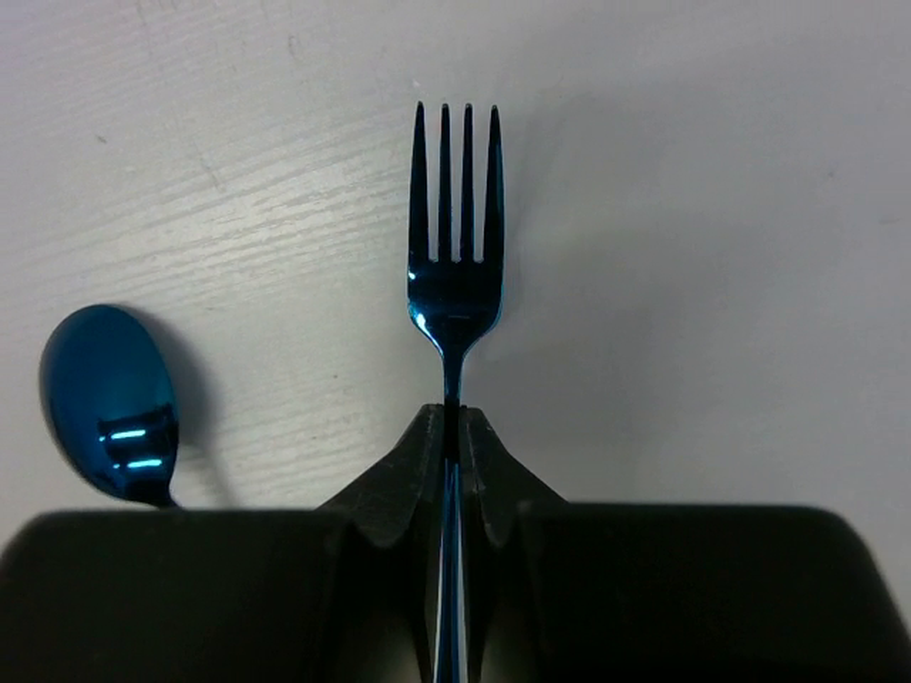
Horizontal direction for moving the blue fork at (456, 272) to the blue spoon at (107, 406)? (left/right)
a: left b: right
a
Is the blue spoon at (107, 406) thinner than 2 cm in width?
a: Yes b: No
b
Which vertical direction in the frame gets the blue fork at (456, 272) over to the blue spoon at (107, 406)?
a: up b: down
b
